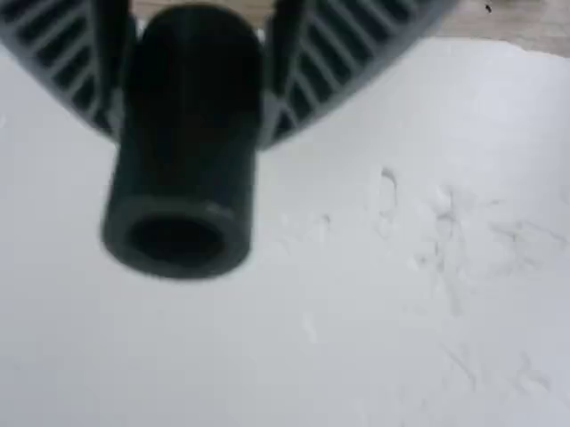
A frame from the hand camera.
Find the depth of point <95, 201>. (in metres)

The camera is 0.226 metres from point <95, 201>.

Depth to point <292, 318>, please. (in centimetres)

I'd say 23.8 centimetres.

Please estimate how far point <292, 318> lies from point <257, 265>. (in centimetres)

roughly 3.8 centimetres

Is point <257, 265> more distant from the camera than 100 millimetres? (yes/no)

Yes

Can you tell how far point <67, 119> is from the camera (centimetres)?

About 22.0 centimetres from the camera.

